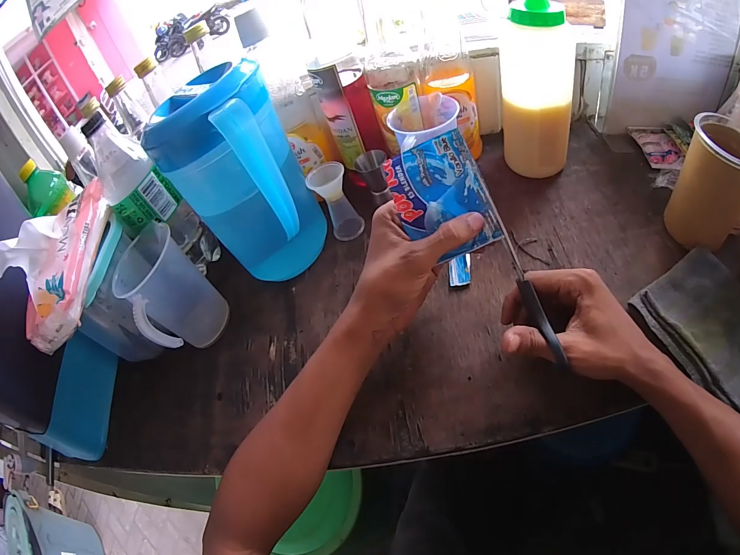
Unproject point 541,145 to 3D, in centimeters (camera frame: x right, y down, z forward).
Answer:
(18.4, -15.2, 37.2)

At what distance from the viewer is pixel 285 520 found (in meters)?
0.270

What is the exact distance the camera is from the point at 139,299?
1.087 feet

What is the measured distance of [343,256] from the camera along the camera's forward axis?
0.440m

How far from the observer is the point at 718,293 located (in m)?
0.252

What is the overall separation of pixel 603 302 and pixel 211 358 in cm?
41.5

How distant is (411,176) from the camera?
0.278m

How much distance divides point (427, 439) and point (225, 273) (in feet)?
1.132

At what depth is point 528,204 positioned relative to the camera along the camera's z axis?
401 millimetres

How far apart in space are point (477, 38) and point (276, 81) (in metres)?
0.232

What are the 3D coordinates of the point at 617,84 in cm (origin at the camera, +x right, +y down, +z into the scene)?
(29.8, -25.9, 36.0)

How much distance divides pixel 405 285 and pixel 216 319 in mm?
275

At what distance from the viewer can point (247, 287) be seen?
0.462 m

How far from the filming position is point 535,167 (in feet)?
1.304

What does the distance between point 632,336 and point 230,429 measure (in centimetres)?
38.8

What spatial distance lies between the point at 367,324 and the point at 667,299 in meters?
0.283

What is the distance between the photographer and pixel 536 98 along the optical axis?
33.6 centimetres

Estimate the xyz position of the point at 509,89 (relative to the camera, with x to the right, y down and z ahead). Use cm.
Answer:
(13.9, -20.6, 35.0)
